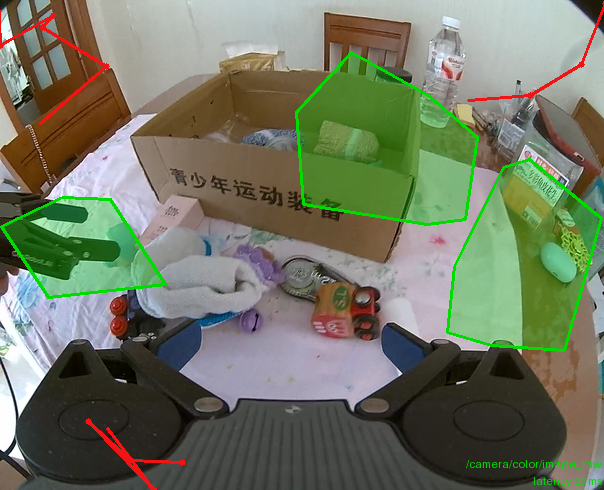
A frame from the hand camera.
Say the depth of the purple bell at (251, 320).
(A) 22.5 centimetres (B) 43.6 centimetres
(A)
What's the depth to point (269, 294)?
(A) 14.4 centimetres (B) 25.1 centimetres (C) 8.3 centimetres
(B)
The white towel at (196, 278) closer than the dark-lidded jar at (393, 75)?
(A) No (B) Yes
(B)
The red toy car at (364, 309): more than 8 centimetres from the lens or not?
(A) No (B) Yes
(B)
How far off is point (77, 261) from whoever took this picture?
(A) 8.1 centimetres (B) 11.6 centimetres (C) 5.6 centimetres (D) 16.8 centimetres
(D)
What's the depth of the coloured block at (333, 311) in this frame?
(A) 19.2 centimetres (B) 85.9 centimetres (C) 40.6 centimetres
(A)
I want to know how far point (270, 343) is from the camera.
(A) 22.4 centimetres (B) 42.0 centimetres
(A)
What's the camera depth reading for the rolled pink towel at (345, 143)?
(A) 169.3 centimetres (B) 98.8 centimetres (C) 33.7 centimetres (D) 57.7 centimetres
(C)
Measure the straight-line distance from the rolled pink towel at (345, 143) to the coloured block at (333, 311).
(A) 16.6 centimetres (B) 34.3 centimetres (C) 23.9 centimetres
(C)
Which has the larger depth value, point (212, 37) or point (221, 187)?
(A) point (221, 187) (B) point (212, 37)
(B)
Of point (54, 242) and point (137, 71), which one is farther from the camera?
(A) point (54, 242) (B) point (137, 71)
(B)
